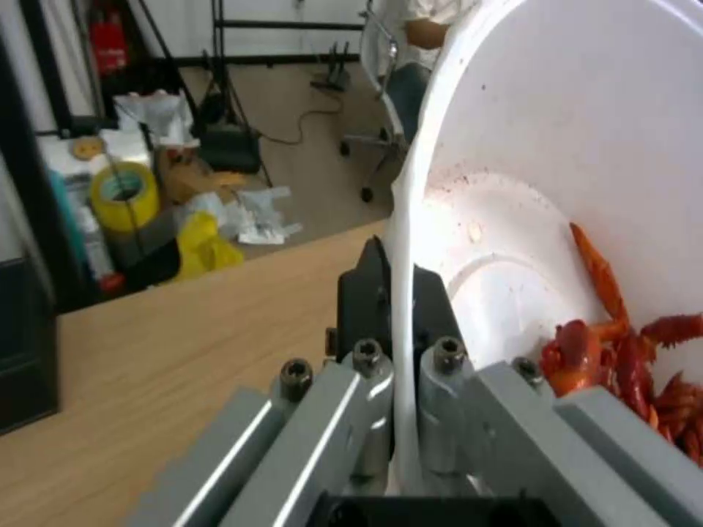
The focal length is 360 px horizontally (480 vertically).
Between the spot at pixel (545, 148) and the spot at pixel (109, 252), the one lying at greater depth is the spot at pixel (109, 252).
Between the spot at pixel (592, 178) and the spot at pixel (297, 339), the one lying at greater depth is the spot at pixel (297, 339).
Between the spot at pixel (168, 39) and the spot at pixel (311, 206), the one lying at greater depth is the spot at pixel (168, 39).
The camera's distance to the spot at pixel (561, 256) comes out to twenty-three centimetres.
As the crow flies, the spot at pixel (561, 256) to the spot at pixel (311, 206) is one hundred seventy-two centimetres.
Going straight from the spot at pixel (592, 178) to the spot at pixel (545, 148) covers three centimetres.
